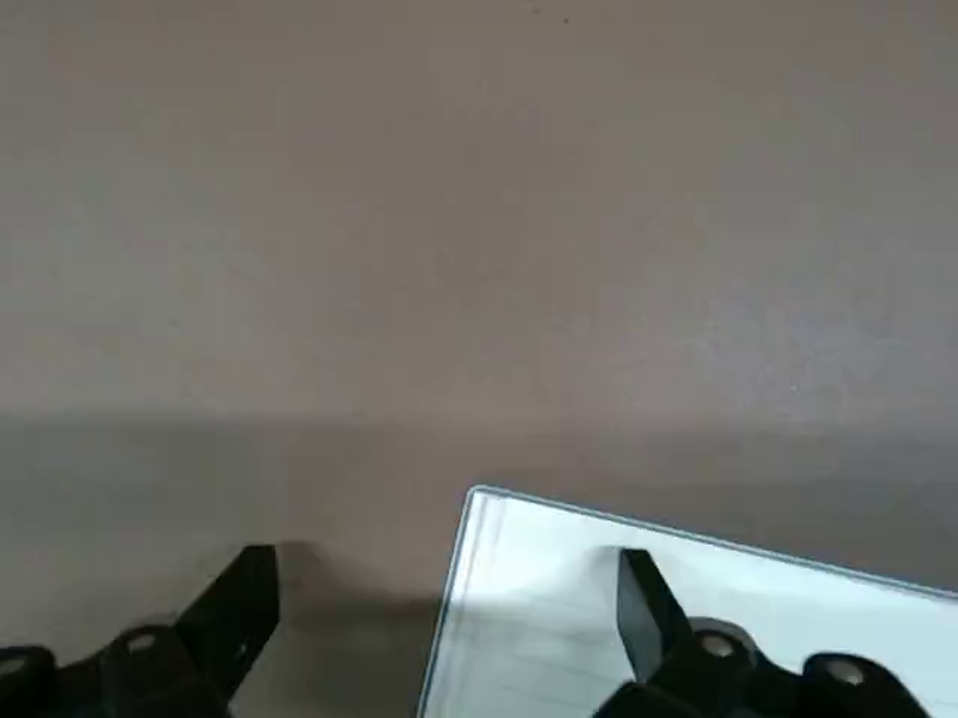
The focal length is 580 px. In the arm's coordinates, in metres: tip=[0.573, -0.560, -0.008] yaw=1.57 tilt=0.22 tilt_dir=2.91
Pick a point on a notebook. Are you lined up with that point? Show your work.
Notebook: at (569, 599)
Where the gripper would land: (450, 555)
Gap right in the image ≈ 0.030 m
Gap up in the image ≈ -0.008 m
Image right, in the arm's axes = (cos(yaw), sin(yaw)) = (cos(1.57), sin(1.57)) = (0.001, 1.000)
Image up, in the arm's axes = (-sin(yaw), cos(yaw)) = (-1.000, 0.001)
Move = gap right × image right + gap up × image up = 0.030 × (0.001, 1.000) + (-0.008) × (-1.000, 0.001) = (0.008, 0.030) m
Target = tip + move = (0.573, -0.560) + (0.008, 0.030) = (0.581, -0.530) m
Length of the move = √(0.008² + 0.030²) = 0.031 m
Lined up (within 0.02 m)? 0.031 ≥ 0.02, so no
